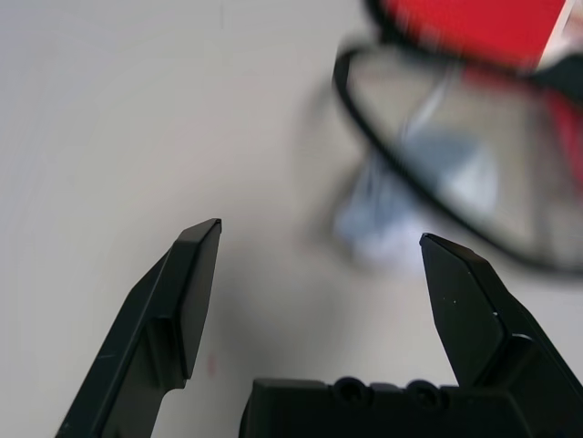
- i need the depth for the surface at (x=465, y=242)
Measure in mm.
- approximately 212 mm
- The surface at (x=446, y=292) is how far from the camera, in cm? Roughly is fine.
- approximately 11 cm
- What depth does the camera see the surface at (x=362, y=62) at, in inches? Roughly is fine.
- approximately 10 in
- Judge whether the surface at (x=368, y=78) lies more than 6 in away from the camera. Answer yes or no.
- yes
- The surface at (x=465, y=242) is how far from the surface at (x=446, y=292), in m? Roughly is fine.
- approximately 0.12 m
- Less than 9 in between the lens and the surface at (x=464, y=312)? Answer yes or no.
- yes
